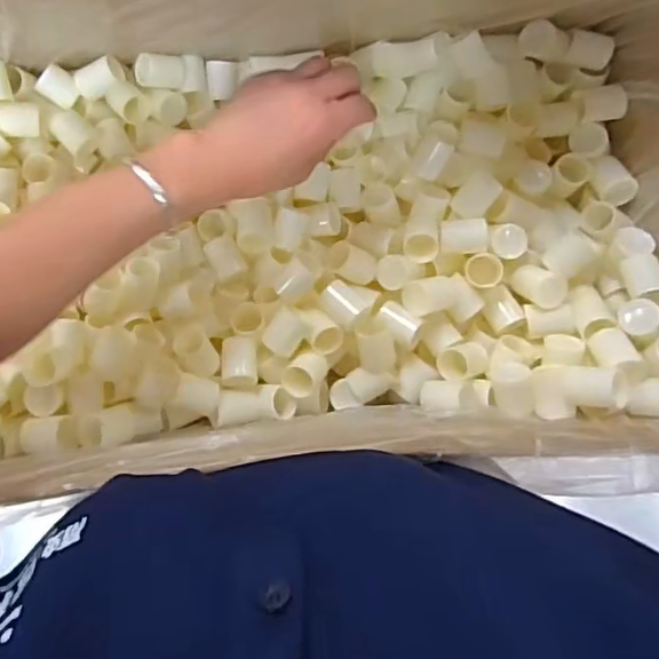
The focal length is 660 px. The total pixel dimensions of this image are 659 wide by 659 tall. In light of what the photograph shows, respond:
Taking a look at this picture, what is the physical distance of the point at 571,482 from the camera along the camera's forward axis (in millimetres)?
442

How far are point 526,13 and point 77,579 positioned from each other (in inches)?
19.29

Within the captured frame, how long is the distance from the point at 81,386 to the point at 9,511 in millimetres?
117

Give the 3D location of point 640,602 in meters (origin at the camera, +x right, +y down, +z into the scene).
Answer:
(0.099, 0.087, 0.250)

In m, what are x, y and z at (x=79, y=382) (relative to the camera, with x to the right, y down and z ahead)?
(-0.187, 0.040, 0.478)

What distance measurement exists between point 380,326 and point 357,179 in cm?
12.4

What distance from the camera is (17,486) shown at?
1.239 feet

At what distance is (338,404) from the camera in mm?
552

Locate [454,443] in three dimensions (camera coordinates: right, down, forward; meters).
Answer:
(0.070, 0.065, 0.419)

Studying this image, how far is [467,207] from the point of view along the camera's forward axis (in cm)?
54.7

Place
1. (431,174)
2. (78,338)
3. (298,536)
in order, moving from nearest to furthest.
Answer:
1. (298,536)
2. (78,338)
3. (431,174)

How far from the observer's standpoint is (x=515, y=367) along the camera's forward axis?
52.9cm

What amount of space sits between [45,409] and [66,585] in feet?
0.876

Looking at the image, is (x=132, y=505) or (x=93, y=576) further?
(x=132, y=505)

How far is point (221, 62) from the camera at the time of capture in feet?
1.774

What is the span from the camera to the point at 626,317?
0.514 metres

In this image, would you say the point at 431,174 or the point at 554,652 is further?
the point at 431,174

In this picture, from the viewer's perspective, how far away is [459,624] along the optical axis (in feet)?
0.781

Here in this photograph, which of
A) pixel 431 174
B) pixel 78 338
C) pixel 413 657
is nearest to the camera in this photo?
pixel 413 657

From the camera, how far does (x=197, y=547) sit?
0.254 metres

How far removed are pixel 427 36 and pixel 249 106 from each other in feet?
0.625

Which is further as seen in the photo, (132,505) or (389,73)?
(389,73)

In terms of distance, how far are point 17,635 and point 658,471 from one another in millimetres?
376
